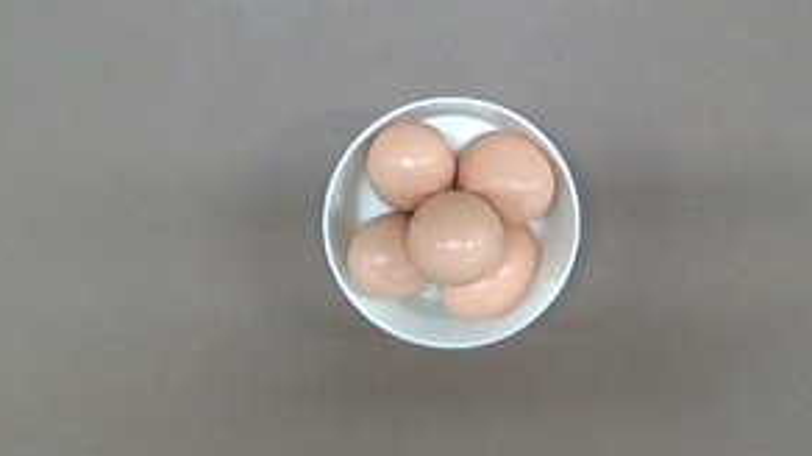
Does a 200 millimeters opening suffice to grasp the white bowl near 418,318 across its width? Yes
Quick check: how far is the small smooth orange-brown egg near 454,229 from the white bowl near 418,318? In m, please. 0.068 meters
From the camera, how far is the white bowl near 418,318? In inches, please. 20.3 inches
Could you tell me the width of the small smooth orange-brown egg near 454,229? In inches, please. 1.6 inches
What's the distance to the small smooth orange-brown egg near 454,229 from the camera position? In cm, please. 46.5 centimeters
